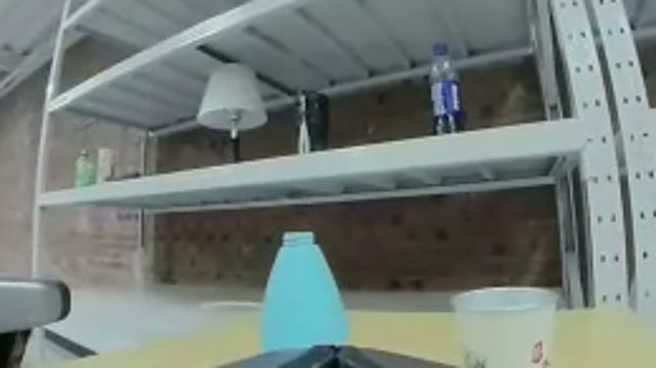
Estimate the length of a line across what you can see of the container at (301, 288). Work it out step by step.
Real size ≈ 6.0 cm
Edge pixels: (266, 292), (339, 292)
Apparent size = 339 − 266 = 73 px
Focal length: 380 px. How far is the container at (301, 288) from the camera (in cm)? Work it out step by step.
Depth = focal length × real size / apparent size = 380 × 6.0 / 73 = 31.2 cm
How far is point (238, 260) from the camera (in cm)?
164.4
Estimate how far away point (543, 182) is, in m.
1.078
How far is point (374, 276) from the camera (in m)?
1.338
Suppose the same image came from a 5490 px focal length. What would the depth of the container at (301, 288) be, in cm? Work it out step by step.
Depth = focal length × real size / apparent size = 5490 × 6.0 / 73 = 451.2 cm
